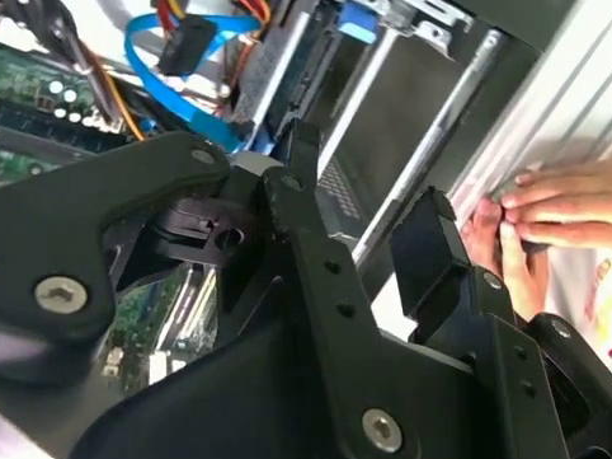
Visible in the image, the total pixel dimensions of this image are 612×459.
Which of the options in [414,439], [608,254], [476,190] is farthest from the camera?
[608,254]

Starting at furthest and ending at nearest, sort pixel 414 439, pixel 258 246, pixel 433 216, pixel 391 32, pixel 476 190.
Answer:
pixel 476 190, pixel 391 32, pixel 433 216, pixel 258 246, pixel 414 439

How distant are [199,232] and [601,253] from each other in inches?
26.47

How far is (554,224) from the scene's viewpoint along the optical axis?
0.46 m

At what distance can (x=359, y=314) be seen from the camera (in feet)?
0.26

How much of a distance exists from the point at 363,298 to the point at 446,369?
0.065 feet

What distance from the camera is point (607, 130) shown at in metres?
0.48

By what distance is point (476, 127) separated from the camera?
24.0 centimetres

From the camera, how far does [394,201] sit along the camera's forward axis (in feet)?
0.87

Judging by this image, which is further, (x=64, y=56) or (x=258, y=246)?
(x=64, y=56)

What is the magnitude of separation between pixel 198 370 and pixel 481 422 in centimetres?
4.5

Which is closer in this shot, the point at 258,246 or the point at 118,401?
the point at 118,401

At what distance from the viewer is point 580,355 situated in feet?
0.35

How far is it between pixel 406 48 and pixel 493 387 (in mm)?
282

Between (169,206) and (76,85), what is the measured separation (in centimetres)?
29.2

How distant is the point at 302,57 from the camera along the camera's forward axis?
23.0 cm

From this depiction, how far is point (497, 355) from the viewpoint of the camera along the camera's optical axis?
0.288 ft

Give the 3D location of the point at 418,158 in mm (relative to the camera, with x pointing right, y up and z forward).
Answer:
(57, 36, 253)

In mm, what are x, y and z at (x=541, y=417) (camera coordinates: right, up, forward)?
(37, -29, 78)

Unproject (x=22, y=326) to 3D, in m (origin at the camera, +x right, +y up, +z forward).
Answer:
(-0.033, -0.011, 0.060)

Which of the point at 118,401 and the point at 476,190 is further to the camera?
the point at 476,190

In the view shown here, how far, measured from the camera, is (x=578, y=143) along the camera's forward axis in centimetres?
48.5

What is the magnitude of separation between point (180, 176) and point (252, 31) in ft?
0.64
